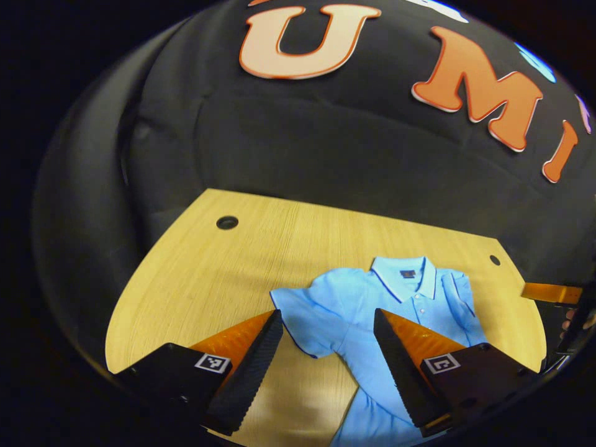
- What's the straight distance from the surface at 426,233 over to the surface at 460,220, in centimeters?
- 13.7 cm.
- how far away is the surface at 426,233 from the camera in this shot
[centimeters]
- 50.9 cm.
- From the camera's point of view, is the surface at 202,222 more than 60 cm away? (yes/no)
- No.
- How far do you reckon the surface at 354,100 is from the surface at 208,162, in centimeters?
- 41.5 cm.
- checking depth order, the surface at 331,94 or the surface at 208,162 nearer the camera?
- The surface at 331,94.
